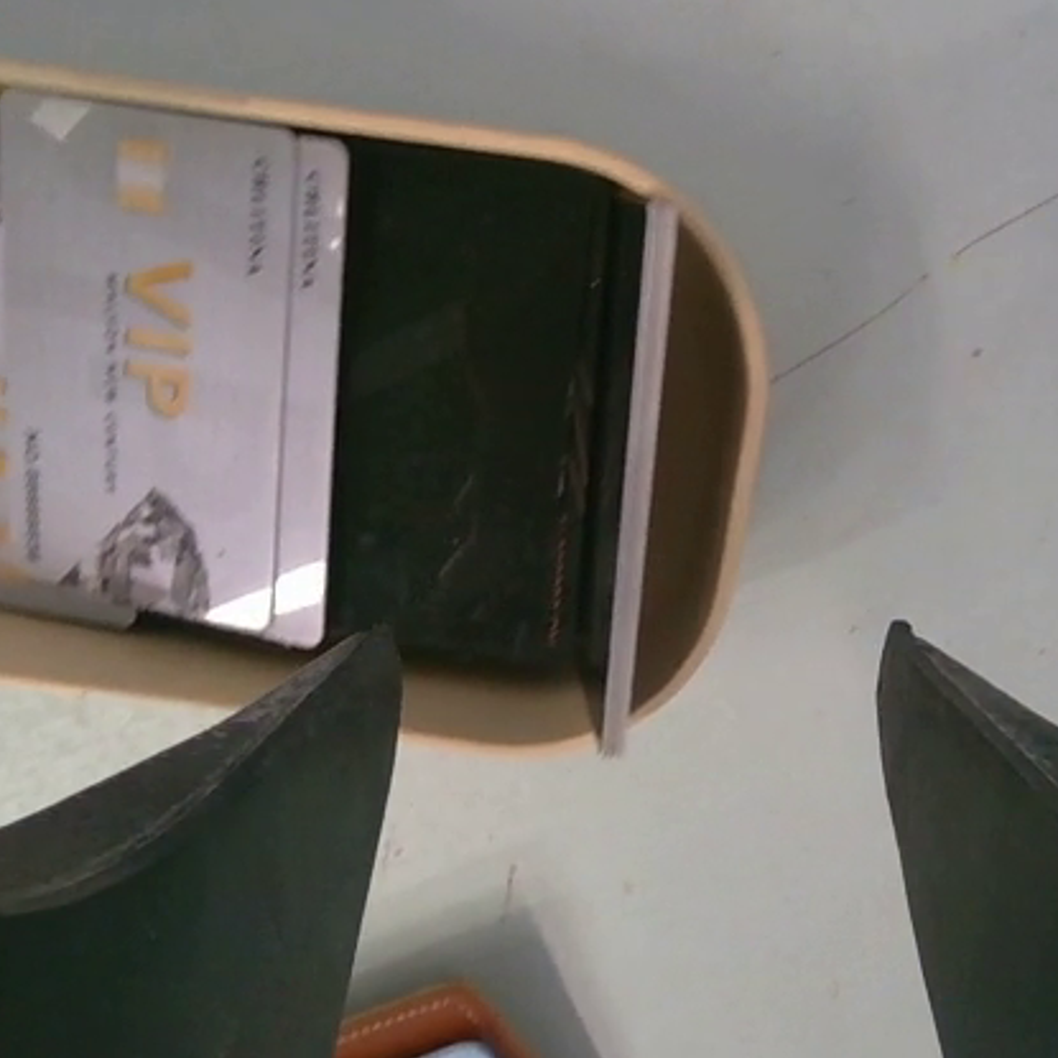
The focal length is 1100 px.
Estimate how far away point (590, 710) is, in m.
0.19
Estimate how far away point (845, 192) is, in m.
0.20
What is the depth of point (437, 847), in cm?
24.6
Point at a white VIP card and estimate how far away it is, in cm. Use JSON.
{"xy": [146, 189], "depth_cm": 17.5}
